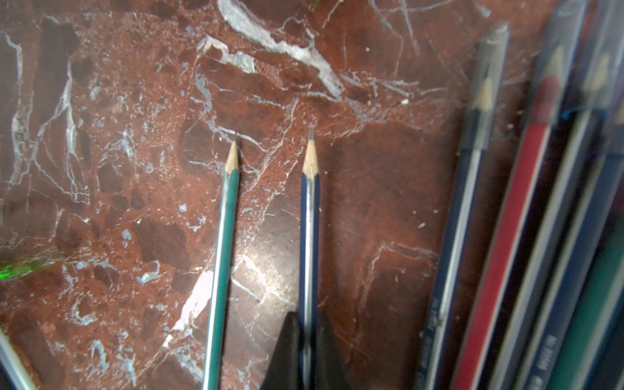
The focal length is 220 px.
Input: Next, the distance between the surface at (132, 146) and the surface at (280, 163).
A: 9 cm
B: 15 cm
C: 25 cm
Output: A: 9 cm
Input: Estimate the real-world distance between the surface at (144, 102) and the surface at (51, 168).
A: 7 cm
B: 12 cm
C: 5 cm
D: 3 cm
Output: A: 7 cm
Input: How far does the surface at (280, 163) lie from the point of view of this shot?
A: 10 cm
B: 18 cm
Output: A: 10 cm
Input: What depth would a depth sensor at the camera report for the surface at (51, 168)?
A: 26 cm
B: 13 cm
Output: B: 13 cm
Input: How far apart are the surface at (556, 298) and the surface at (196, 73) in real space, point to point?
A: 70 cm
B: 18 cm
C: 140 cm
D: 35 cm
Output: B: 18 cm
